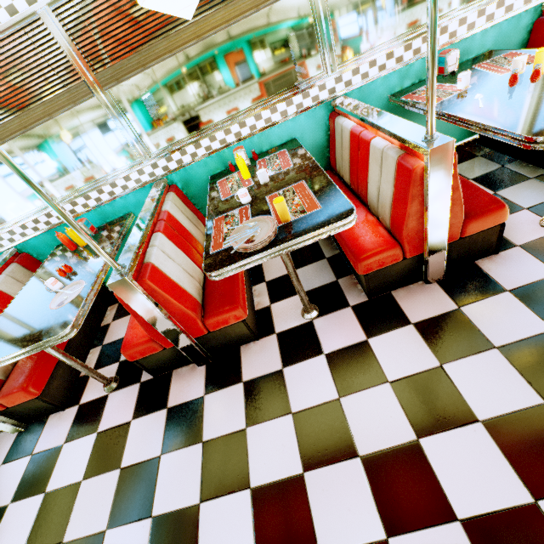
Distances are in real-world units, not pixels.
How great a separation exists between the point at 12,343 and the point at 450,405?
2.91 metres

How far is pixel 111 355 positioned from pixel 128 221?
1.45 m

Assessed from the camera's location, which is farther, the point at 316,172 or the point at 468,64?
the point at 468,64

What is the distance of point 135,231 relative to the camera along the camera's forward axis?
2.12 metres

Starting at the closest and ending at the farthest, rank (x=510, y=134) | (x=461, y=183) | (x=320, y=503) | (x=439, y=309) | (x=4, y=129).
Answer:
1. (x=320, y=503)
2. (x=510, y=134)
3. (x=439, y=309)
4. (x=461, y=183)
5. (x=4, y=129)

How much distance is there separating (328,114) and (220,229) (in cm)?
177

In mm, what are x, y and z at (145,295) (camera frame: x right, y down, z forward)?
(-829, 154, 1787)

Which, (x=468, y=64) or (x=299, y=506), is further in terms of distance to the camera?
(x=468, y=64)

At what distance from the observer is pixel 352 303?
2262mm

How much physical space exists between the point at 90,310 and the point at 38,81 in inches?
91.2

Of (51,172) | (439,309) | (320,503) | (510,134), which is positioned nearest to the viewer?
(320,503)

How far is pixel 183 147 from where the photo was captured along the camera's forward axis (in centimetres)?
274

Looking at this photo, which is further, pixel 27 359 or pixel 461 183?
pixel 27 359

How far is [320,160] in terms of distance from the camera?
3.05m

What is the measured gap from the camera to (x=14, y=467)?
2.33m

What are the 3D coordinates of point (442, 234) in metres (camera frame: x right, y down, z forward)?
(1.14, -0.25, 1.82)

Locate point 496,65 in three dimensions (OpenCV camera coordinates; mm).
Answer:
(1902, -1744, 2301)

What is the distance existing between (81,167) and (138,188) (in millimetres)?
559

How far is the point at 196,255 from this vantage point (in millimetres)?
2559

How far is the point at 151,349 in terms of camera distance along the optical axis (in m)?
2.20

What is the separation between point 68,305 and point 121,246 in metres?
1.46

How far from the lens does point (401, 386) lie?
5.57ft

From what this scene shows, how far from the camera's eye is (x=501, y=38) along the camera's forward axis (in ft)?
8.45
